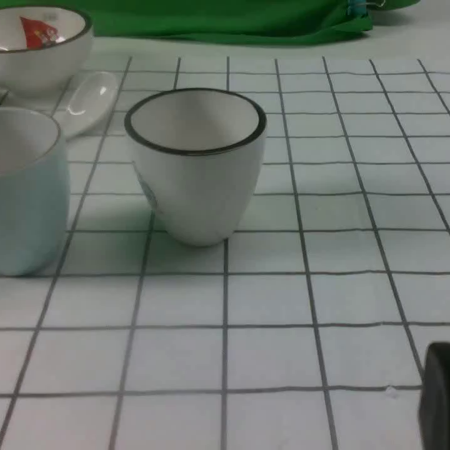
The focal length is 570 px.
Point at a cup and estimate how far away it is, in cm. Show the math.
Pixel: (194, 127)
Edges: (195, 88), (195, 245)
Size in the image = 245 − 88 = 157 px
Real size ≈ 9.4 cm
Depth = focal length × real size ÷ size in the image = 570 × 9.4 ÷ 157 = 34.1 cm
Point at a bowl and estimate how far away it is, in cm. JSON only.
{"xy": [28, 55], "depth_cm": 43.6}
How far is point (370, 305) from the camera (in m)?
0.31
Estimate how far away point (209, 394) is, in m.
0.27
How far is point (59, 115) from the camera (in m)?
0.47
